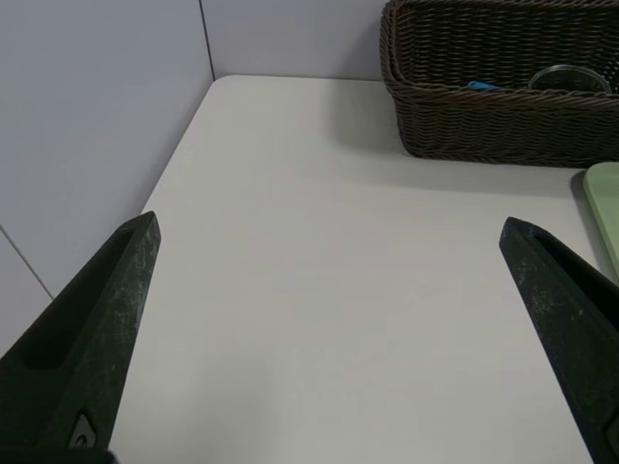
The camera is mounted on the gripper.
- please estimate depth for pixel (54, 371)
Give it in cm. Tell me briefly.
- From the viewpoint of this photo, pixel (54, 371) is 7.1 cm away.
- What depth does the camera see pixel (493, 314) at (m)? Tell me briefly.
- Relative to the camera, pixel (493, 314) sits at a depth of 0.360 m.
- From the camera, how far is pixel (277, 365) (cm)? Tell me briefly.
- Pixel (277, 365) sits 33.4 cm from the camera.
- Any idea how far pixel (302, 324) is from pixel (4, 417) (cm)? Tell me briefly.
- The direct distance between pixel (302, 324) and pixel (4, 417) works out to 30.1 cm.
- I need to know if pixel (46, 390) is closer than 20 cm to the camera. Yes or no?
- yes
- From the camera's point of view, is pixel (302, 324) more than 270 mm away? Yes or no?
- yes
